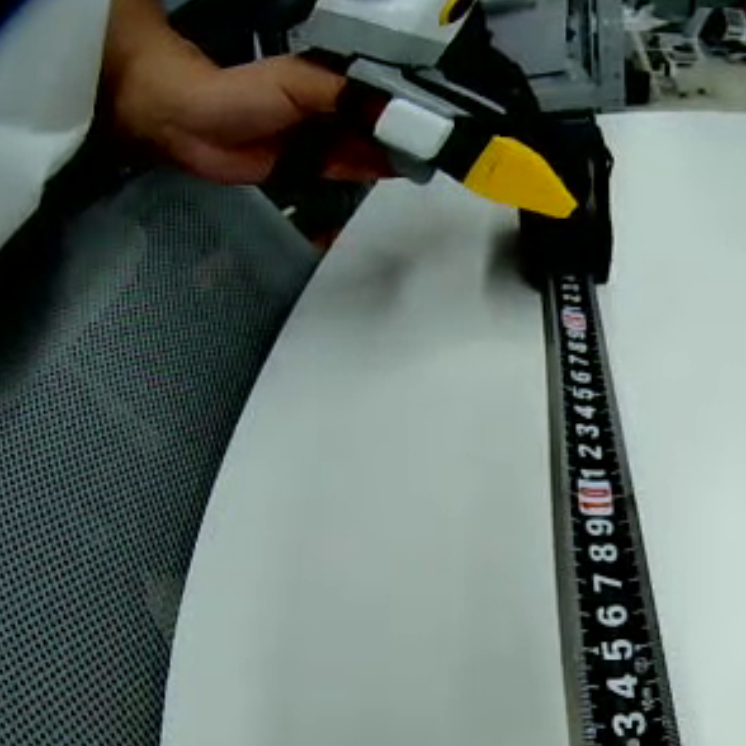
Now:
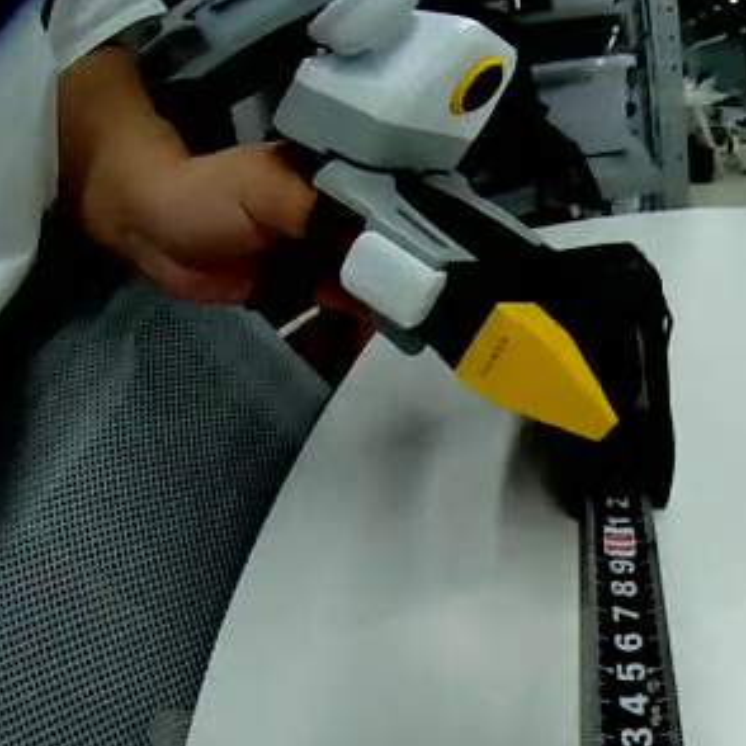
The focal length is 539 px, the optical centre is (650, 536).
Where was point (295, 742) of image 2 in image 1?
[324, 459]
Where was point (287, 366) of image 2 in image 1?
[287, 235]
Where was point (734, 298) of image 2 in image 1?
[667, 167]
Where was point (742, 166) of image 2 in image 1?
[678, 88]
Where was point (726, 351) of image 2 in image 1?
[661, 198]
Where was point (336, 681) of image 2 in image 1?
[361, 411]
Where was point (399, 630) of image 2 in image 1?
[415, 370]
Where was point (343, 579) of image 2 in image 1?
[363, 351]
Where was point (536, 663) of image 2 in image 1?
[527, 371]
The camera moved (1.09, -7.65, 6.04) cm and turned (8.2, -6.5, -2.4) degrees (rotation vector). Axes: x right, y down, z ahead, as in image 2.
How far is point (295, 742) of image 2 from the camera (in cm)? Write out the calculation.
In image 1: (324, 459)
Lens distortion: too large to triangulate
Depth by eye ≈ 14.1 cm
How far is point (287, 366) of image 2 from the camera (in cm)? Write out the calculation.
In image 1: (287, 235)
Lens distortion: too large to triangulate
Depth by eye ≈ 28.1 cm
